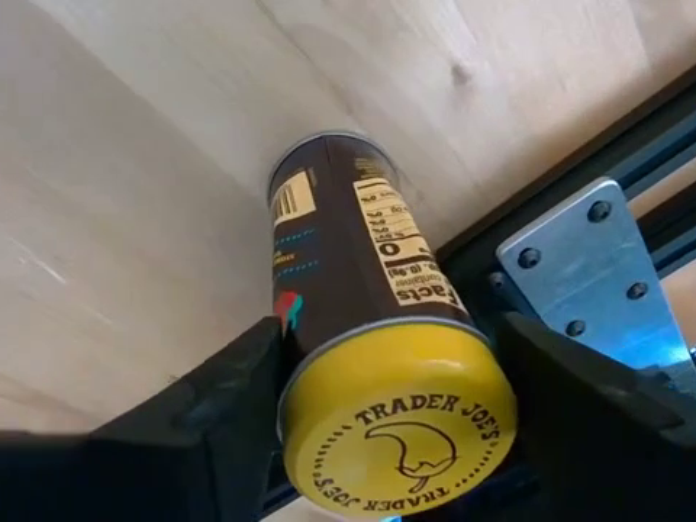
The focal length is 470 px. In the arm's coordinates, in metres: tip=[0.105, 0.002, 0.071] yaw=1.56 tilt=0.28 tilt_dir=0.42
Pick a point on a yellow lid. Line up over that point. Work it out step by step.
Yellow lid: at (399, 415)
Going straight down, the gripper lands at: (384, 341)
Error right in the image ≈ -0.003 m
Error up in the image ≈ 0.008 m, ignoring height (the point only appears below the landing spot because of the viewpoint)
Image right, in the arm's axes = (cos(yaw), sin(yaw)) = (cos(1.56), sin(1.56)) = (0.011, 1.000)
Image up, in the arm's axes = (-sin(yaw), cos(yaw)) = (-1.000, 0.011)
Move = error right * image right + error up * image up = -0.003 * (0.011, 1.000) + 0.008 * (-1.000, 0.011) = (-0.008, -0.003) m
New position = tip + move = (0.105, 0.002) + (-0.008, -0.003) = (0.097, -0.001) m
Length of the move = sqrt((-0.008)^2 + (-0.003)^2) = 0.009 m
Already lined up (within 0.02 m)? 0.009 < 0.02, so yes
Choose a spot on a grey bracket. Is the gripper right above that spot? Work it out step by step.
Grey bracket: at (573, 258)
Going straight down, the gripper lands at: (384, 341)
Error right in the image ≈ 0.092 m
Error up in the image ≈ -0.029 m, ignoring height (the point only appears above the landing spot because of the viewpoint)
Image right, in the arm's axes = (cos(yaw), sin(yaw)) = (cos(1.56), sin(1.56)) = (0.011, 1.000)
Image up, in the arm's axes = (-sin(yaw), cos(yaw)) = (-1.000, 0.011)
Move = error right * image right + error up * image up = 0.092 * (0.011, 1.000) + (-0.029) * (-1.000, 0.011) = (0.030, 0.092) m
New position = tip + move = (0.105, 0.002) + (0.030, 0.092) = (0.135, 0.094) m
Length of the move = sqrt(0.030^2 + 0.092^2) = 0.097 m
Lined up (within 0.02 m)? 0.097 >= 0.02, so no
